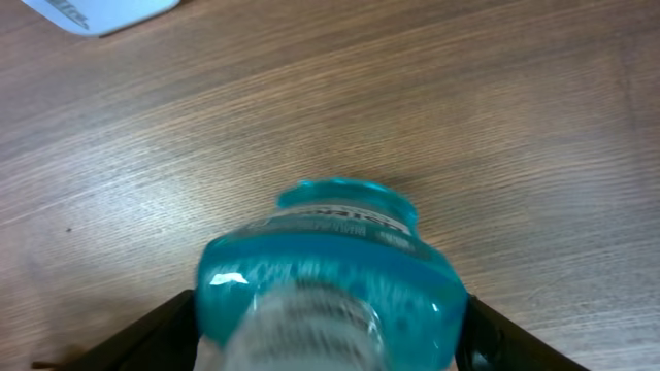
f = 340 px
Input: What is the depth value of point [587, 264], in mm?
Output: The camera is 220 mm from point [587, 264].
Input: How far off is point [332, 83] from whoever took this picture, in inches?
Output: Its depth is about 9.2 in.
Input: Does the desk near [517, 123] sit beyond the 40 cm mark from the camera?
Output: No
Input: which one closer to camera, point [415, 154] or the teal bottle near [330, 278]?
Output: The teal bottle near [330, 278], by the look of it.
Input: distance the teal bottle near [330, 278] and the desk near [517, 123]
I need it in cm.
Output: That's roughly 20.9 cm.
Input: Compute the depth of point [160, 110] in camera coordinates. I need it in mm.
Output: About 245 mm.
